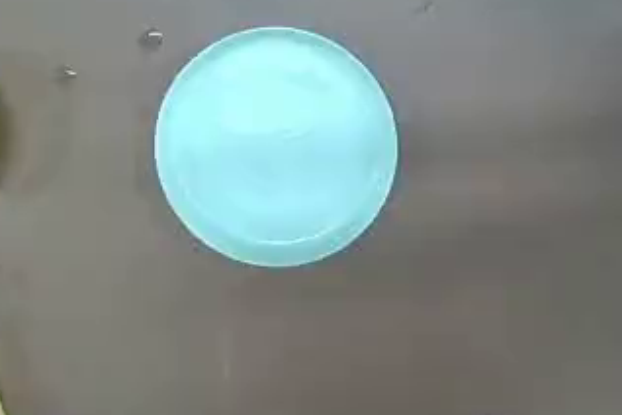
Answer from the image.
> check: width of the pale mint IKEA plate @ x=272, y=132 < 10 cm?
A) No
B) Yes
A
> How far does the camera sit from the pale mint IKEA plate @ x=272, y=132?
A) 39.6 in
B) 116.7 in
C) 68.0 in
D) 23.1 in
D
